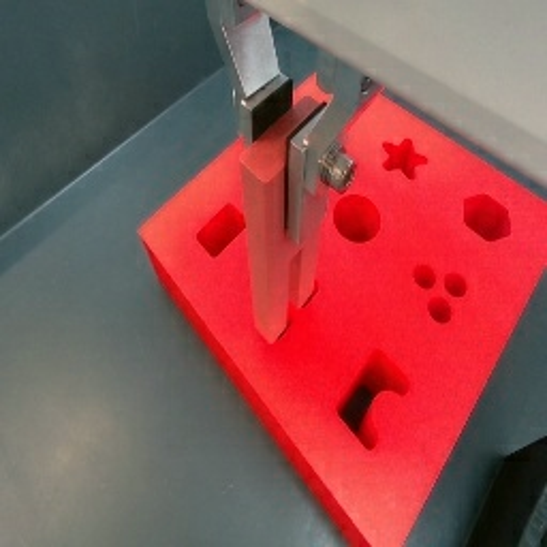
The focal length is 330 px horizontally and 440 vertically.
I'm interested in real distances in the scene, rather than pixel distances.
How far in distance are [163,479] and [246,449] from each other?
0.192 feet

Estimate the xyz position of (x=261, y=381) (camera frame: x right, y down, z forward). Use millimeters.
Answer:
(-3, 49, 201)

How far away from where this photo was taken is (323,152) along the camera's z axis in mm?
112

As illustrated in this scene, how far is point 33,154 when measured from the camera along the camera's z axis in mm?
322

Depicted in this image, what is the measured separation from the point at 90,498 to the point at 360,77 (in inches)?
9.82

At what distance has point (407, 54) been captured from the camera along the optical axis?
0.225 ft

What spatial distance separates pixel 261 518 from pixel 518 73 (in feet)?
0.718

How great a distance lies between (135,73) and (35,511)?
31.7 centimetres

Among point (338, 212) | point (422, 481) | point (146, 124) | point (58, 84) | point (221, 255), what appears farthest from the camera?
point (146, 124)

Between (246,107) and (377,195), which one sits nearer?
(246,107)

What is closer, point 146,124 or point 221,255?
point 221,255

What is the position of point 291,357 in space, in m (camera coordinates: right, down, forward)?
(0.015, 0.039, 0.206)

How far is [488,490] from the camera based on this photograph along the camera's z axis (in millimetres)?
215

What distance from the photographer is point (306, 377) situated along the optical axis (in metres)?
0.201

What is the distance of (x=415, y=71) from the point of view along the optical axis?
69 mm

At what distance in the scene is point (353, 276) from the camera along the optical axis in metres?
0.229

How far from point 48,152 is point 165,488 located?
0.272 metres

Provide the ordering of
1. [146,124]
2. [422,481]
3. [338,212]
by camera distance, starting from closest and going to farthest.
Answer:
1. [422,481]
2. [338,212]
3. [146,124]

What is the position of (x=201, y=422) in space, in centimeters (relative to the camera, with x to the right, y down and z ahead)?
(-4.8, 8.1, 24.2)

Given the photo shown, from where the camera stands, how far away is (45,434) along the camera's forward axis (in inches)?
9.53

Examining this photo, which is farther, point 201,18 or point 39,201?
point 201,18

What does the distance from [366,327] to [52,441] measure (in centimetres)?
23.1

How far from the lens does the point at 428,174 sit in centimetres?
26.5
